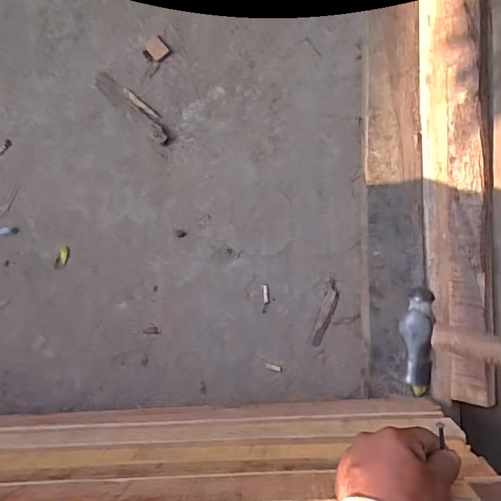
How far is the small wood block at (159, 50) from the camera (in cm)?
105.2
